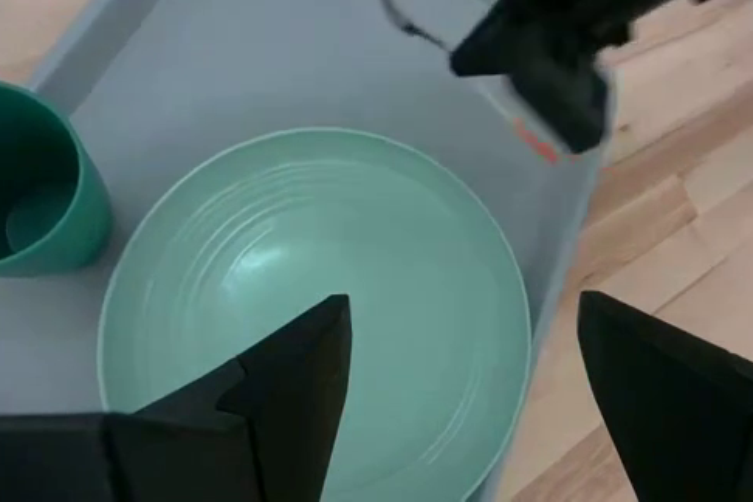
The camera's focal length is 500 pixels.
To get my fingers lined up with the dark green cup at pixel <13, 192>, which way and how far do I move sideways?
A: 235mm to the right
B: 235mm to the left
Answer: B
Forward gap along the approach axis between gripper tips and the dark green cup at pixel <13, 192>?
A: 655mm
B: 416mm
C: 264mm
D: 168mm
Answer: D
